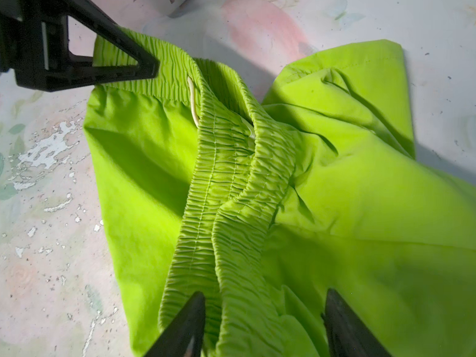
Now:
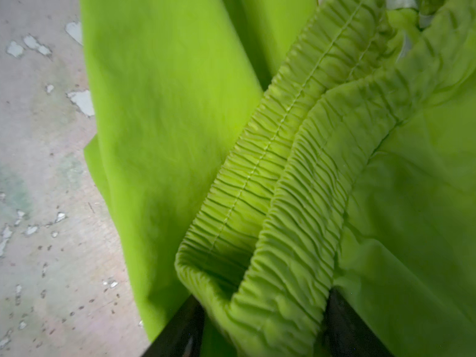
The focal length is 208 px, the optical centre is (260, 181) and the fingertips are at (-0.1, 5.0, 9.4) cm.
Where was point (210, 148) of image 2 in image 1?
[168, 253]
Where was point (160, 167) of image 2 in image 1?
[140, 272]
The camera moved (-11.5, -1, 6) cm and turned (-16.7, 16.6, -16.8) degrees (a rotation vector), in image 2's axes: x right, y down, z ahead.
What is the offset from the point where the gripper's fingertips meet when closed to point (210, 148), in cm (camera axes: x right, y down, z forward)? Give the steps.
In image 1: (168, 253)
Lens distortion: small
Without the rotation = (168, 253) rotated by (16.7, -16.6, 16.8) degrees = (78, 154)
Parallax in x = 78 − 210 = -132 px
Pixels from centre = 78 − 260 = -182 px
Depth = (focal length × move right − pixels from centre × move ahead) / parallax = (208 × (-11.5) − (-182) × 6) / (-132) = (-2392 − (-1092)) / (-132) = -1300 / (-132) = 9.8 cm
Right of the camera ≈ -2.4 cm
Down from the camera ≈ -1.4 cm
Offset = (right, down, depth) − fingertips = (-2.4, -1.4, 9.8) − (-0.1, 5.0, 9.4) = (-2.3, -6.4, 0.4) cm
Is that point where the fingertips would close? no
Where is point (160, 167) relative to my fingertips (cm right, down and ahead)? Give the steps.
In image 1: (140, 272)
Lens distortion: small
Without the rotation = (140, 272) rotated by (16.7, -16.6, 16.8) degrees = (35, 167)
Parallax in x = 35 − 160 = -125 px
Pixels from centre = 35 − 260 = -225 px
Depth = (focal length × move right − pixels from centre × move ahead) / parallax = (208 × (-11.5) − (-225) × 6) / (-125) = (-2392 − (-1350)) / (-125) = -1042 / (-125) = 8.3 cm
Right of the camera = (x − centre x) × depth / focal length = (160 − 260) × 8.3 / 208 = -4.0 cm
Down from the camera = (y − centre y) × depth / focal length = (167 − 181) × 8.3 / 208 = -0.6 cm
Offset = (right, down, depth) − fingertips = (-4.0, -0.6, 8.3) − (-0.1, 5.0, 9.4) = (-3.9, -5.6, -1.1) cm
Is that point where the fingertips would close? no
